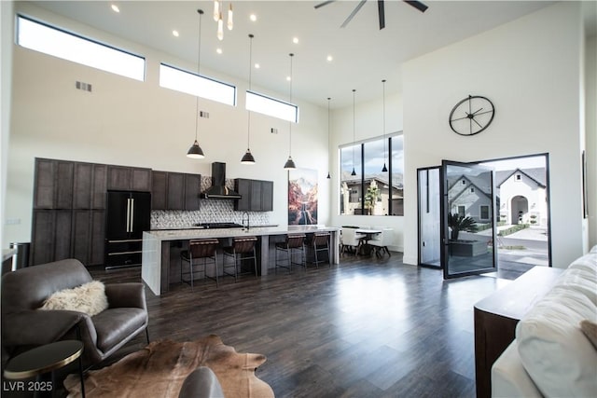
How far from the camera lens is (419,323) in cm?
319

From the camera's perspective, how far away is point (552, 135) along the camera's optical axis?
4.72 meters

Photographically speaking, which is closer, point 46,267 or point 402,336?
point 46,267

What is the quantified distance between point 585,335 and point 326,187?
381 inches

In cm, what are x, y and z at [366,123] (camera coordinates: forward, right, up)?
(964, 245, 274)

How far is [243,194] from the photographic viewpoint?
8.19 m

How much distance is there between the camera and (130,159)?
6.46 meters

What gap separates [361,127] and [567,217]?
644cm

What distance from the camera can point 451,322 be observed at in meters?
3.23

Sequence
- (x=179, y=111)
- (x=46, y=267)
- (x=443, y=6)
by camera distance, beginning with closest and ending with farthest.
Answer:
(x=46, y=267)
(x=443, y=6)
(x=179, y=111)

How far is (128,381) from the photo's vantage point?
2.07m

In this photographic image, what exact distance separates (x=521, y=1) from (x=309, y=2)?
378 cm

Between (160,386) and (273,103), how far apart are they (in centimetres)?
871

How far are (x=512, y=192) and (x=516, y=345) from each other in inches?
525

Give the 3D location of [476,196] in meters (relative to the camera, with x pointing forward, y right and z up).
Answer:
(5.75, 3.84, 0.06)

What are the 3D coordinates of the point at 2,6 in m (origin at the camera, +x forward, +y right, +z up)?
(0.94, -1.05, 0.68)

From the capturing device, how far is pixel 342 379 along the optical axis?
214cm

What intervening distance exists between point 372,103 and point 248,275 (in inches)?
289

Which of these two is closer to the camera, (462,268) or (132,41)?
(462,268)

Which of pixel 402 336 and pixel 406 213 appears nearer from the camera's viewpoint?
pixel 402 336

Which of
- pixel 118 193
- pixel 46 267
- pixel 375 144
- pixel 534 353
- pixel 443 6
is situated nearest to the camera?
pixel 534 353

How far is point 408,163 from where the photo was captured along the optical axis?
263 inches

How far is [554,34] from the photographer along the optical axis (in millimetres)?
4773
